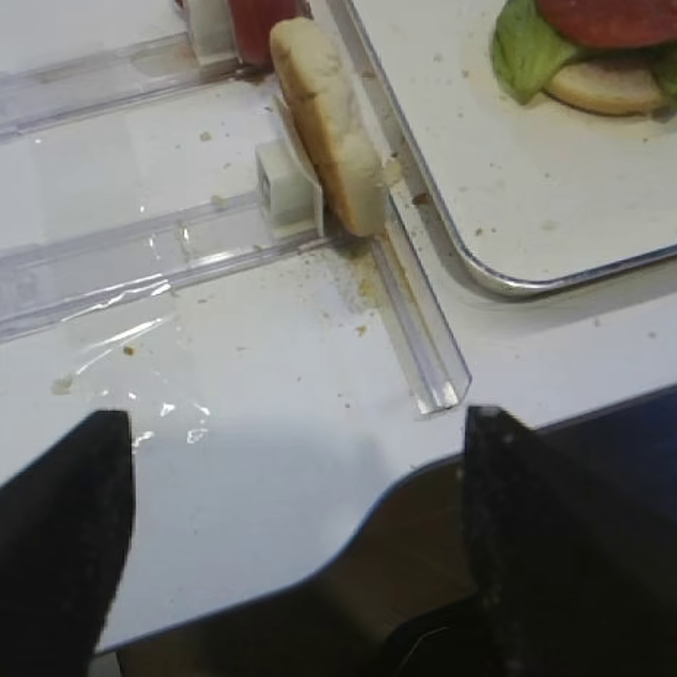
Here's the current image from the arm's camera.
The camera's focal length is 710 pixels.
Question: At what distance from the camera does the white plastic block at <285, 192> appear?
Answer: 27.5 cm.

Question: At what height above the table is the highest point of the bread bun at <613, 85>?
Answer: 1.8 cm.

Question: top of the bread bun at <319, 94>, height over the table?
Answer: 9.0 cm.

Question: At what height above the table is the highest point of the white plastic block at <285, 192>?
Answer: 4.7 cm.

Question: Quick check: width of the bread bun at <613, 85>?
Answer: 2.6 cm.

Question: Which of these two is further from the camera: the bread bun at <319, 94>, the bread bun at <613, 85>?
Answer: The bread bun at <613, 85>.

